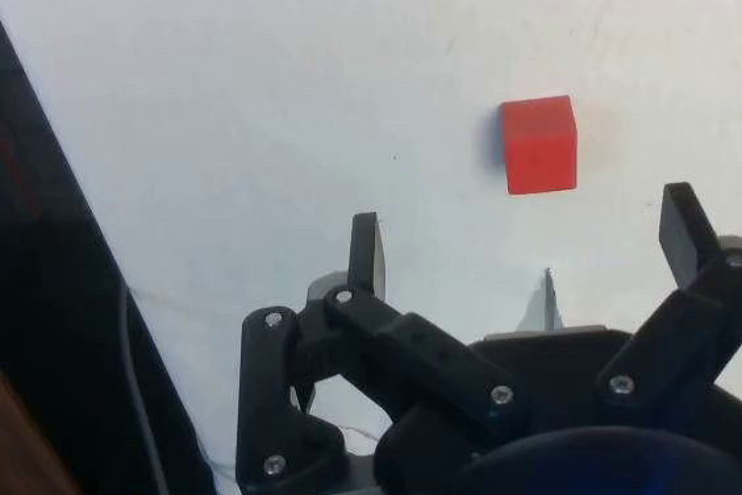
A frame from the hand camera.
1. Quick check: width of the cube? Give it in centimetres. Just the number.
4.9
